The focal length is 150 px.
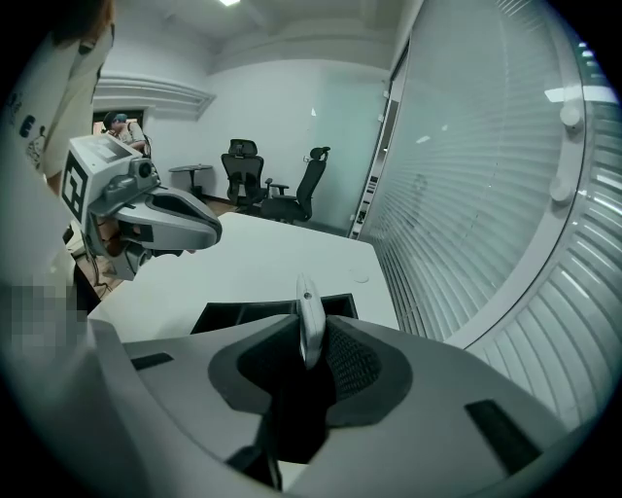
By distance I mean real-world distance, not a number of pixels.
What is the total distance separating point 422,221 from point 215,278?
600 millimetres

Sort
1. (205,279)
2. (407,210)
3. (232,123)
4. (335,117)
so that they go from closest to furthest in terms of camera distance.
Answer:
(205,279) → (407,210) → (335,117) → (232,123)

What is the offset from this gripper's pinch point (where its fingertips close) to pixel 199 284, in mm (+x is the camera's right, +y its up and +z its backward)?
(-236, -29, -157)

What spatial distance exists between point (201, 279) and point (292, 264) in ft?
0.720

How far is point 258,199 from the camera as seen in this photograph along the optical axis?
188.5 cm

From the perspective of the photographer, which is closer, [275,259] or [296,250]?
[275,259]

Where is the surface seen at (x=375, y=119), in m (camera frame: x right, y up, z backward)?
(0.770, 1.583, -1.418)

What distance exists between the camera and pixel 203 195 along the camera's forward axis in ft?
8.544

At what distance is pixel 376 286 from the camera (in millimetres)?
352

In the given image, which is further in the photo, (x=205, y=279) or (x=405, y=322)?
(x=405, y=322)

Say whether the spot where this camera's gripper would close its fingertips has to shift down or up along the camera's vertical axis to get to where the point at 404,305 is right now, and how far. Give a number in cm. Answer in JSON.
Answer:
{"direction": "down", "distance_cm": 12.8}

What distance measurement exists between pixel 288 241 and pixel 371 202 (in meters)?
0.906

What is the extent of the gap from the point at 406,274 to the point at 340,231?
191.5 cm

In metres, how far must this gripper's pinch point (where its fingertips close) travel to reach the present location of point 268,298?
0.199

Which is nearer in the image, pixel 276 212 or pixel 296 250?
pixel 296 250

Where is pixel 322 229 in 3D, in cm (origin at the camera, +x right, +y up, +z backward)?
(13.6, 27.5, -235.0)

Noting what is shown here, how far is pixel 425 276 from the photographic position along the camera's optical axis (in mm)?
337

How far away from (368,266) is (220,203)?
3.132 m

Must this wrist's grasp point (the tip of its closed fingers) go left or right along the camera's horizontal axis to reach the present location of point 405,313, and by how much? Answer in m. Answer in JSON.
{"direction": "right", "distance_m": 0.276}

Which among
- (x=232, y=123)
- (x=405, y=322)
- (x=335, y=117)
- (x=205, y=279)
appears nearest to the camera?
(x=205, y=279)

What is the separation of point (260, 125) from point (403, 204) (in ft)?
7.750

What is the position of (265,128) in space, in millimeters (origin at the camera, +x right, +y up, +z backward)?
(-715, 1752, -1804)

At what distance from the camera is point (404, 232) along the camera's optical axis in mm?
514

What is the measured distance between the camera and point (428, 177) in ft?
1.312

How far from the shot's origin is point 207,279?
0.916ft

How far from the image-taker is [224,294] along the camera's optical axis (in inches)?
10.30

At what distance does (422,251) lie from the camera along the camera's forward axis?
378 millimetres
